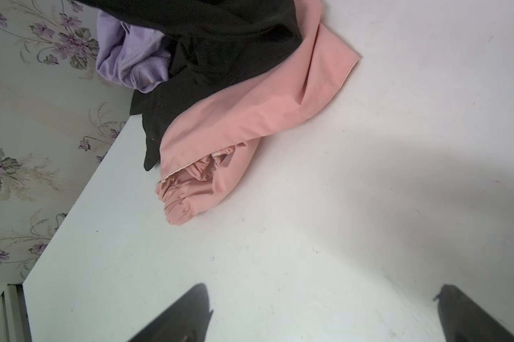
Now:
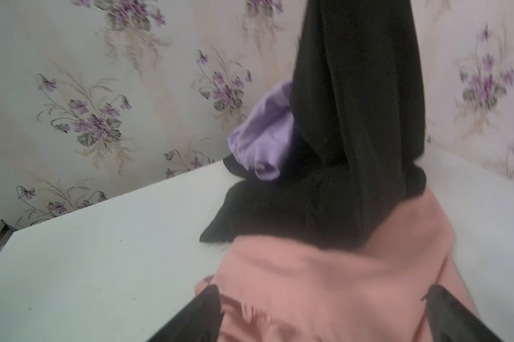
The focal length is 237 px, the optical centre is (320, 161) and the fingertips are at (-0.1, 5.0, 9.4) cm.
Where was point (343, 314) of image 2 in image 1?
[245, 116]
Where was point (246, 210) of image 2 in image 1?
[156, 116]
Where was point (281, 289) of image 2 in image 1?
[199, 137]
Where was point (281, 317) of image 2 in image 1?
[209, 152]
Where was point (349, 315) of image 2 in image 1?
[250, 113]
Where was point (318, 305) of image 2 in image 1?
[227, 124]
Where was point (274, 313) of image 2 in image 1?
[203, 153]
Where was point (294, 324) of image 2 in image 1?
[219, 149]
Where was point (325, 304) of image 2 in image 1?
[231, 119]
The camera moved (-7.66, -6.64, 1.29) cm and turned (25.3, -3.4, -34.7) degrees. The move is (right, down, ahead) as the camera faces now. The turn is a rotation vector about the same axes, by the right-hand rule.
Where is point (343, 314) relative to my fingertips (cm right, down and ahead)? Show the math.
Match in image 1: (245, 116)
Lens distortion: small, but non-square pixels can throw off triangulation
Estimated depth ≈ 18.9 cm
Right of the camera ≈ 1.7 cm
Down from the camera ≈ 11.5 cm
Offset = (right, down, depth) - fingertips = (1.7, 11.5, 18.9) - (-0.1, 5.0, 9.4) = (1.8, 6.5, 9.5) cm
Between the fingers? no
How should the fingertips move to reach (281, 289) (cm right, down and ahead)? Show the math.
Match in image 1: (199, 137)
Lens distortion: small, but non-square pixels can throw off triangulation
Estimated depth ≈ 20.9 cm
Right of the camera ≈ -3.5 cm
Down from the camera ≈ 10.6 cm
Offset = (right, down, depth) - fingertips = (-3.5, 10.6, 20.9) - (-0.1, 5.0, 9.4) = (-3.4, 5.6, 11.5) cm
Between the fingers? no
